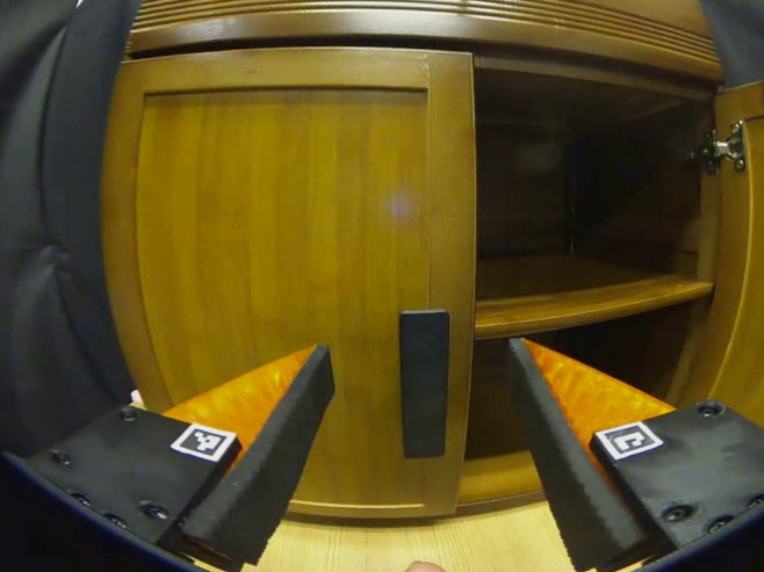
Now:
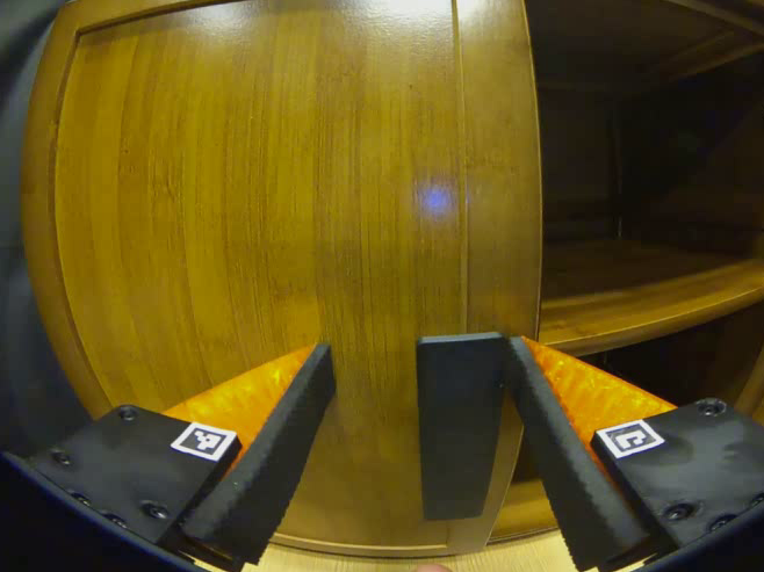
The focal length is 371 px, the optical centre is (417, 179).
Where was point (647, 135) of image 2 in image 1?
[594, 167]
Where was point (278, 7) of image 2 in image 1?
[306, 97]
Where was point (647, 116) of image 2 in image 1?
[595, 151]
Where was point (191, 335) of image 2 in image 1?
[248, 318]
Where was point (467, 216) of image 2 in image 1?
[428, 242]
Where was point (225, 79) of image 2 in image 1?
[276, 151]
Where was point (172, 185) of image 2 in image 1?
[240, 219]
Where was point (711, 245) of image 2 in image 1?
[641, 261]
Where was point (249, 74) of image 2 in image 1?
[292, 149]
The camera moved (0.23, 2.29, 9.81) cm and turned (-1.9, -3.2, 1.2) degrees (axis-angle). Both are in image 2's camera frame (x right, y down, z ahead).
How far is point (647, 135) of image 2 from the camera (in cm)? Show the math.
Same point in image 1: (594, 167)
Lens distortion: too large to triangulate
Estimated depth ≈ 43.6 cm
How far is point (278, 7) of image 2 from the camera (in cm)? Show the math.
Same point in image 1: (306, 97)
Lens distortion: too large to triangulate
Estimated depth ≈ 14.8 cm
